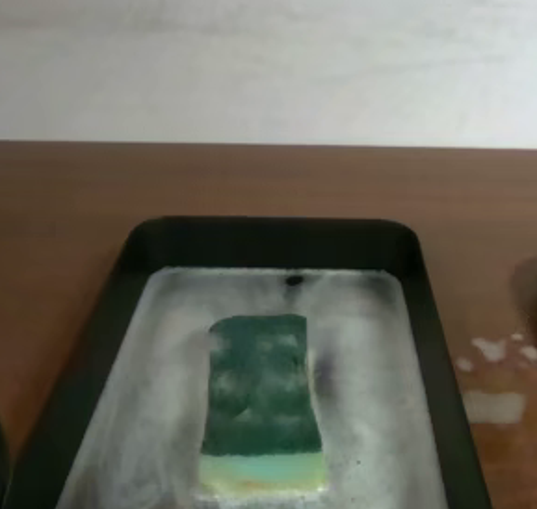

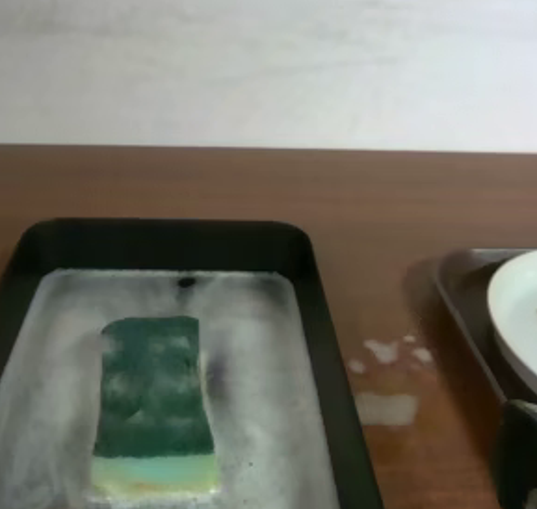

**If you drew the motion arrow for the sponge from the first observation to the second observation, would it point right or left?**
left

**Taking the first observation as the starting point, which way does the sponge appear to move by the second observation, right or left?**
left

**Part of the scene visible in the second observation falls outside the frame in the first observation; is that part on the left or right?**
right

